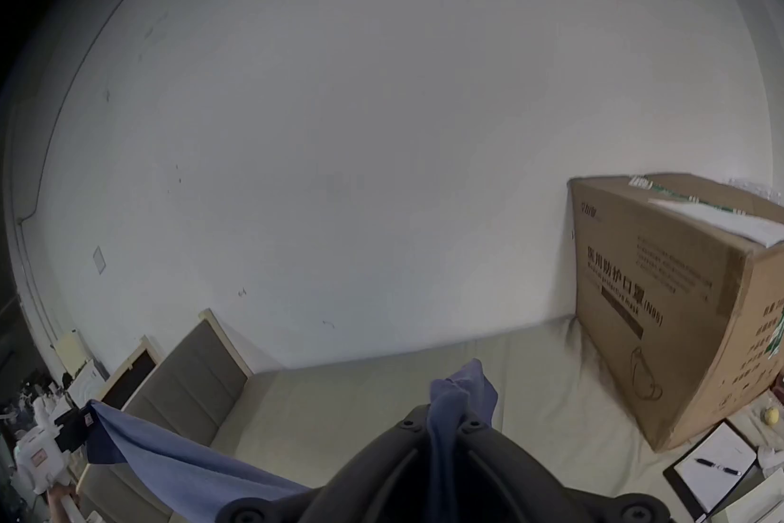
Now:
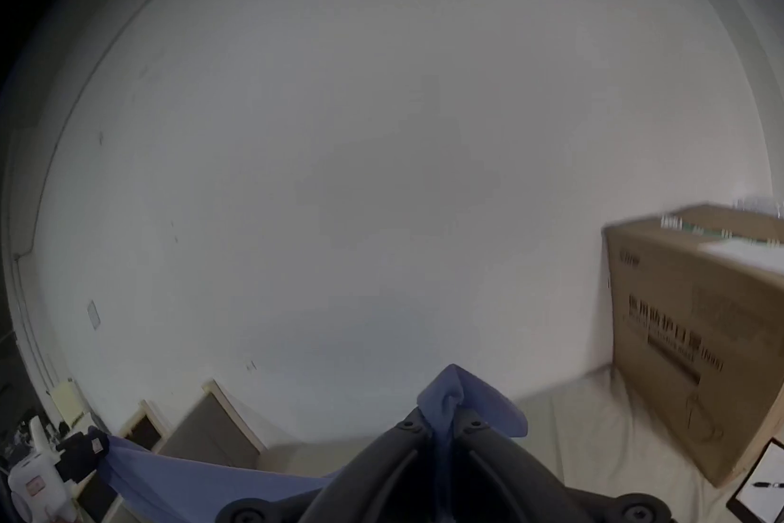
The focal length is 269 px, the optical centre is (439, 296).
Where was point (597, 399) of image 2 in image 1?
[551, 345]
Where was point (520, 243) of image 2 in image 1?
[483, 188]
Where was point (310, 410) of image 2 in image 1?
[292, 335]
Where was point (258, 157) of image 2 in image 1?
[256, 108]
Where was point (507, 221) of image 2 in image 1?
[471, 166]
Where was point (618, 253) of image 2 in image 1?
[580, 205]
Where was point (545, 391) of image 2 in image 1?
[504, 332]
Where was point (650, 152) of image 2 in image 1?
[627, 115]
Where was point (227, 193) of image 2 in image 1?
[228, 140]
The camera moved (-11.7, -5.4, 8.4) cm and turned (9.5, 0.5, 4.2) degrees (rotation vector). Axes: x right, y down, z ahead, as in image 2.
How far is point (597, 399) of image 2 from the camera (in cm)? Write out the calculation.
Same point in image 1: (551, 345)
Lens distortion: too large to triangulate
Depth by eye ≈ 71.7 cm
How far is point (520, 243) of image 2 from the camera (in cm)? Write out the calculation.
Same point in image 1: (483, 188)
Lens distortion: small
Without the rotation = (483, 188) rotated by (-9.5, -0.5, -4.2) degrees = (472, 234)
Parallax in x = 472 - 520 = -48 px
Pixels from centre = 472 - 439 = 33 px
Depth = (focal length * move right - pixels from centre * move ahead) / parallax = (269 * (-11.7) - 33 * 8.4) / (-48) = (-3147.3 - 277.2) / (-48) = -3424.5 / (-48) = 71.3 cm
